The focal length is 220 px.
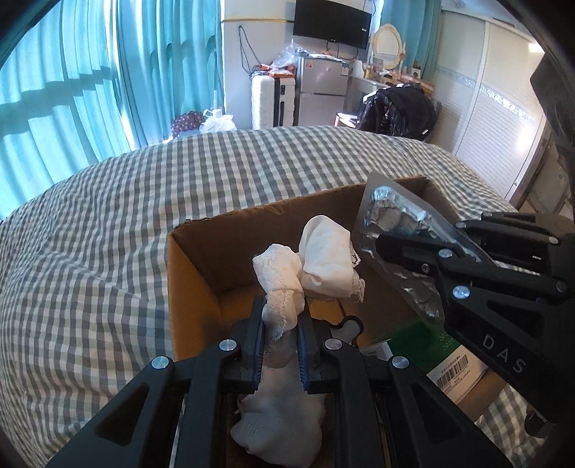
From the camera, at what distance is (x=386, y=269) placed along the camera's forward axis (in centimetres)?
13.9

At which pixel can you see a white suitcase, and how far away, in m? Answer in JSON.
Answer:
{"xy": [273, 100], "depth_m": 1.330}

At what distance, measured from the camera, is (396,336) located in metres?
0.12

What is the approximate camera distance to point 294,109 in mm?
1453

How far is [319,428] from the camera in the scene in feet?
0.37

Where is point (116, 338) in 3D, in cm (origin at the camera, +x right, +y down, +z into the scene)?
(-15.7, 8.9, 15.9)

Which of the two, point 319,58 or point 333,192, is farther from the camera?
point 319,58

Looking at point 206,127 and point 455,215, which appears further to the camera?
point 206,127

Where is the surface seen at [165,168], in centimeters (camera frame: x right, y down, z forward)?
(-18.2, -12.5, 30.7)

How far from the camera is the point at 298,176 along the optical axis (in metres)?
0.30

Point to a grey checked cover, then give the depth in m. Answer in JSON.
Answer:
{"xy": [90, 252], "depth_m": 0.221}

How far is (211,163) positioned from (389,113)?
1.10 metres

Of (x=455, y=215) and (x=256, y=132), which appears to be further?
(x=256, y=132)

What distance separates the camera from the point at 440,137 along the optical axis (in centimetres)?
177.0

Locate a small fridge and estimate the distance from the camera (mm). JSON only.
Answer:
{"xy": [323, 90], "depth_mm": 1375}

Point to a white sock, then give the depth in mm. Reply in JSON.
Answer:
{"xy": [280, 421], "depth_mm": 107}

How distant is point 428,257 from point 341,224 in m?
0.09

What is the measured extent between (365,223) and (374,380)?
4.03 inches

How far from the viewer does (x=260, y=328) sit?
88mm

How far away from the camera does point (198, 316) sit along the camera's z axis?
13.4 centimetres

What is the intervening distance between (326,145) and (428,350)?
1.152 feet

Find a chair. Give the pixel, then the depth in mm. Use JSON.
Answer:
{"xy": [399, 111], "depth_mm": 869}

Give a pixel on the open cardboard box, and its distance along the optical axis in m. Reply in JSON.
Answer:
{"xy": [194, 273], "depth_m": 0.152}
